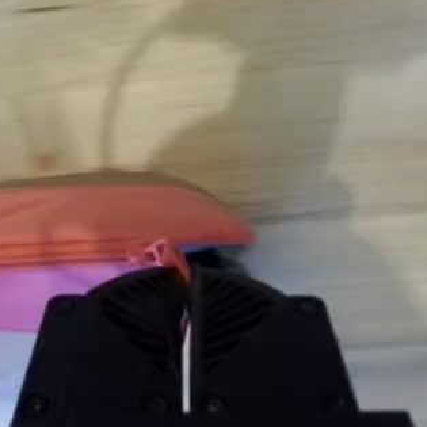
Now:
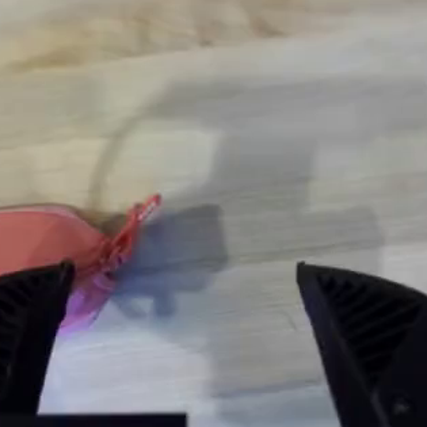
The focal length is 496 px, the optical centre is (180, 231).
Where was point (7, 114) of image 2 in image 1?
[147, 42]
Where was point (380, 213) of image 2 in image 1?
out of view
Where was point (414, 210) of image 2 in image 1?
out of view
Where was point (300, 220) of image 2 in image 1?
out of view
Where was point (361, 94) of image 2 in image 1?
out of view
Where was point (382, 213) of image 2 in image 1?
out of view
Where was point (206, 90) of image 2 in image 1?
[374, 18]
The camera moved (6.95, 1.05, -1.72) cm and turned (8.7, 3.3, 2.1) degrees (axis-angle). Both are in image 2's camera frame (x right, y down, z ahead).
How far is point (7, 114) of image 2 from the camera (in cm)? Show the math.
In image 1: (147, 42)
Lens distortion: small
Corrected for the turn = (147, 42) rotated by (-8.7, -3.3, -2.1) degrees = (115, 125)
Shift in x = 115 - 7 = 108 px
Pixels from centre = 115 - 180 = -65 px
Depth = (focal length * move right - pixels from centre * move ahead) / shift = (496 * 6.95 - (-65) * (-1.72)) / 108 = (3447.2 - 111.8) / 108 = 3335.4 / 108 = 30.9 cm
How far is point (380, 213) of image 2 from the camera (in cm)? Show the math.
In image 1: out of view, so can't triangulate
Depth by eye ≈ 31.8 cm
